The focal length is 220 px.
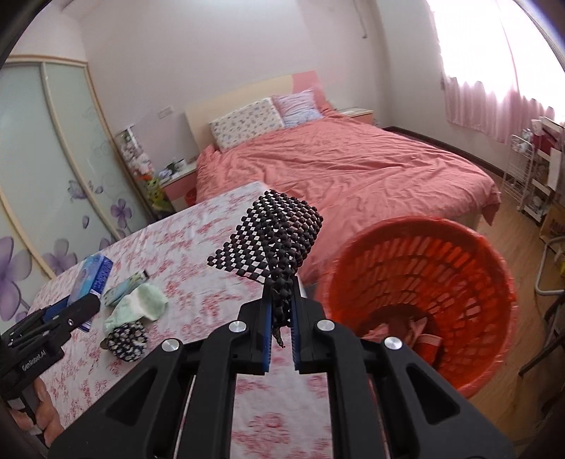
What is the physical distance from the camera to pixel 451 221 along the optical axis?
264 mm

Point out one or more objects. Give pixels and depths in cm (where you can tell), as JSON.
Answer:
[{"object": "red plastic basket", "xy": [406, 254], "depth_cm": 33.4}, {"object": "pink bed", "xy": [335, 166], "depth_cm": 109.6}, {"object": "dark patterned sock", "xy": [127, 339], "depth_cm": 21.2}, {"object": "blue-green wrapper", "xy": [124, 286], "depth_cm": 31.2}, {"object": "black mesh mat", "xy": [272, 240]}, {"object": "tissue pack", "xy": [87, 274]}]

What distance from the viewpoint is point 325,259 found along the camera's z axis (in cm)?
63.1

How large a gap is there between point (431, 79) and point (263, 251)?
2.84 metres

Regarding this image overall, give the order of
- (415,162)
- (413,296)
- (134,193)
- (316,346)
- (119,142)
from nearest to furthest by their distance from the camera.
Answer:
1. (316,346)
2. (413,296)
3. (415,162)
4. (119,142)
5. (134,193)

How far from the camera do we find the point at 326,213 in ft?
2.52

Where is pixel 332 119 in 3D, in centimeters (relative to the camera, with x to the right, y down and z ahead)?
(48.8, -106.5, 187.3)

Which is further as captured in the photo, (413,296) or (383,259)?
(413,296)

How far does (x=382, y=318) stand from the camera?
0.41 metres

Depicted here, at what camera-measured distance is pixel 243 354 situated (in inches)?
2.56

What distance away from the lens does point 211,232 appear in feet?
1.35

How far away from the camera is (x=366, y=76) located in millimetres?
2161

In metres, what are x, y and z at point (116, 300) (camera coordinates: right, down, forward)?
(-0.297, 0.127, 0.292)

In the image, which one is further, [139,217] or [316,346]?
[139,217]

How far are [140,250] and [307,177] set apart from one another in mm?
847

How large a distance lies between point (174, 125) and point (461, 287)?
2.51m

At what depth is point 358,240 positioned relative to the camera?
0.30 m

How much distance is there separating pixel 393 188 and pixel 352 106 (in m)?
2.16
